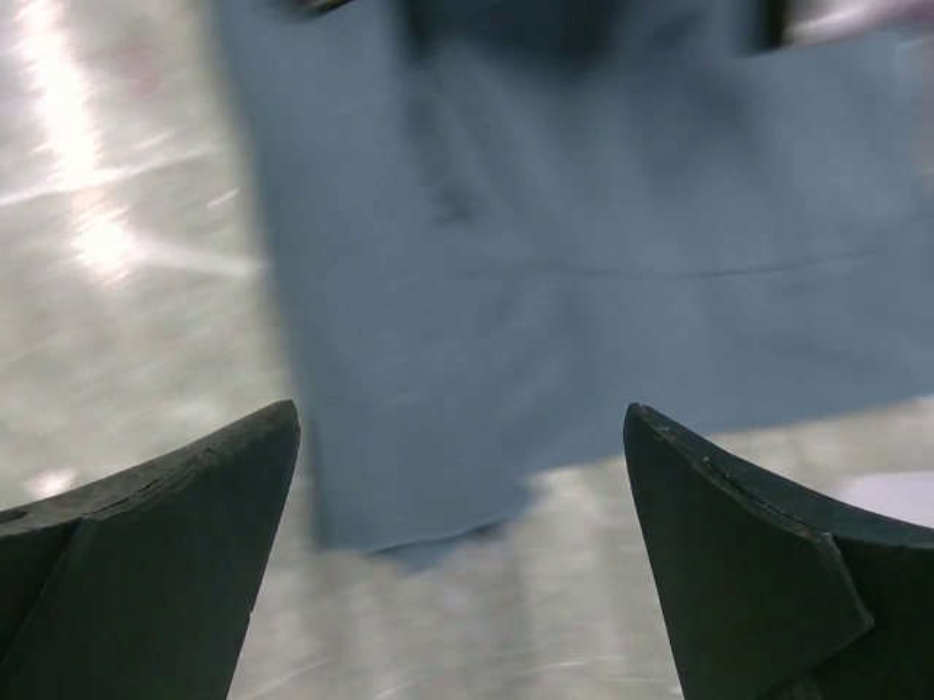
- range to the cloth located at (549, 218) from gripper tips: 0.110m
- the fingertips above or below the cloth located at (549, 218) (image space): below
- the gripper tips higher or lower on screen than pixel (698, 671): higher
